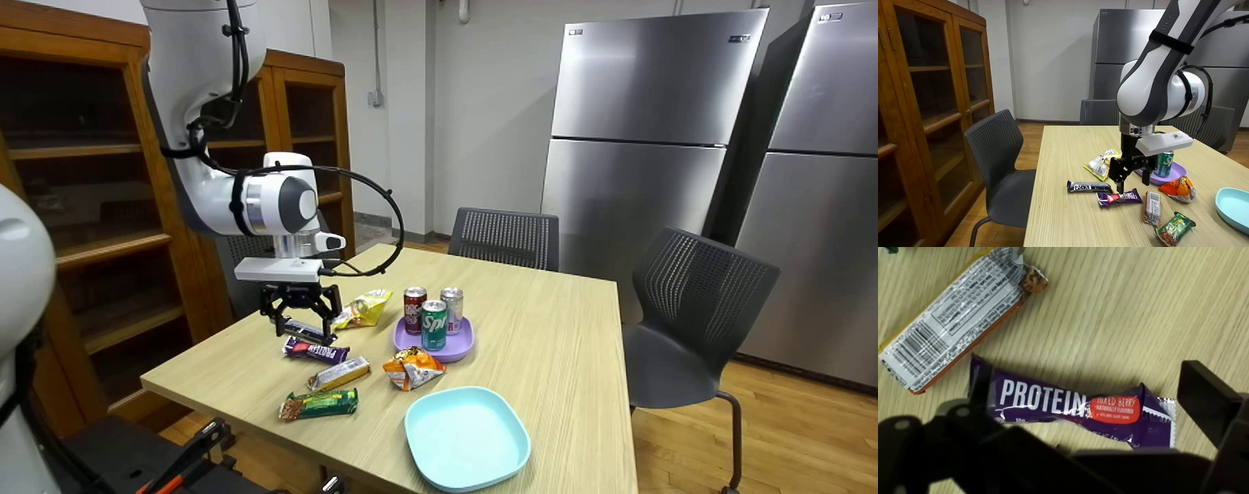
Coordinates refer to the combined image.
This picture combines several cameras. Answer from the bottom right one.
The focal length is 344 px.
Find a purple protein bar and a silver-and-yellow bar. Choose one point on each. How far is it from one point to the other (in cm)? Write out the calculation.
Purple protein bar: pixel (1043, 397), depth: about 22.5 cm
Silver-and-yellow bar: pixel (954, 313), depth: about 21.4 cm
Offset in the image plane: about 7.8 cm
Depth offset = 22.5 - 21.4 = 1.1 cm
Distance = sqrt(offset in the image plane^2 + depth offset^2) = sqrt(7.8^2 + 1.1^2) = 7.9 cm
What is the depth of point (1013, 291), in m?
0.213
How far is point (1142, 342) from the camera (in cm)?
24.5
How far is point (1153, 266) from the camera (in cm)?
23.3
